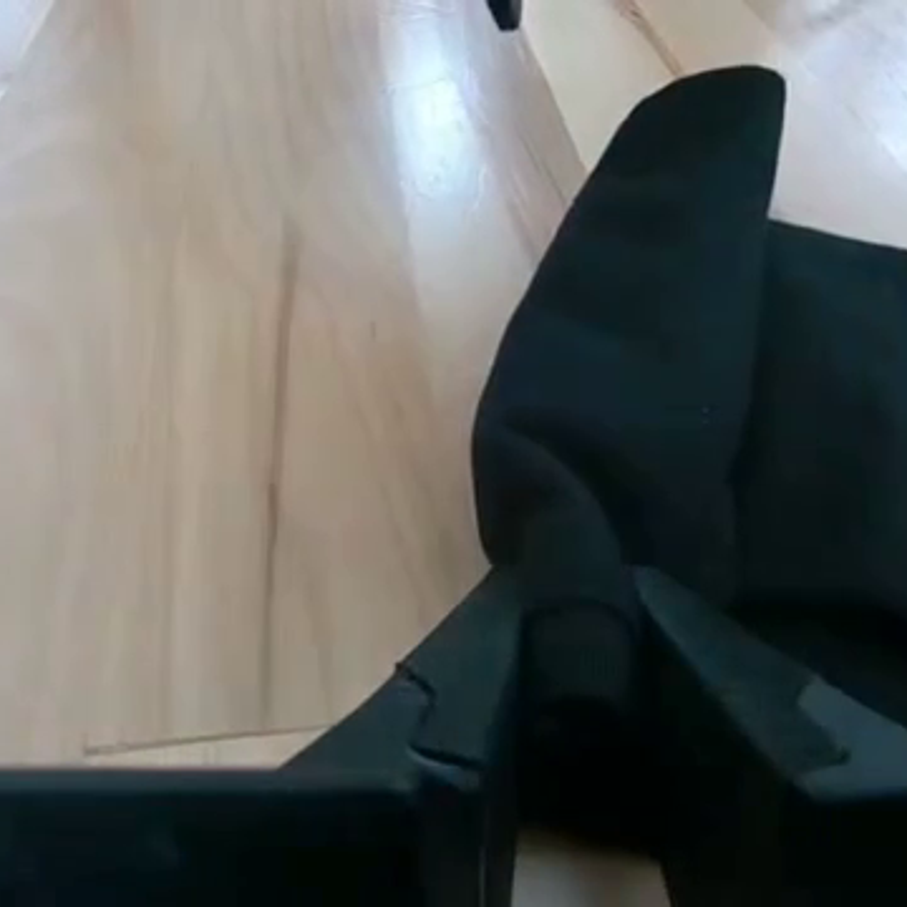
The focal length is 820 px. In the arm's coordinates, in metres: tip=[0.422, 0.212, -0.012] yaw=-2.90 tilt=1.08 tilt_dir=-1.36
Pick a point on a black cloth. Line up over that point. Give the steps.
Black cloth: at (573, 628)
Spot straight below the gripper: (578, 596)
Offset right in the image ≈ -0.003 m
Offset up in the image ≈ -0.014 m
Image right, in the arm's axes = (cos(yaw), sin(yaw)) = (cos(-2.90), sin(-2.90)) = (-0.971, -0.239)
Image up, in the arm's axes = (-sin(yaw), cos(yaw)) = (0.239, -0.971)
Move = offset right × image right + offset up × image up = -0.003 × (-0.971, -0.239) + (-0.014) × (0.239, -0.971) = (0.000, 0.014) m
Goal = tip + move = (0.422, 0.212) + (0.000, 0.014) = (0.422, 0.226) m
Length of the move = √(0.000² + 0.014²) = 0.014 m
Lined up already (within 0.02 m)? 0.014 < 0.02, so yes
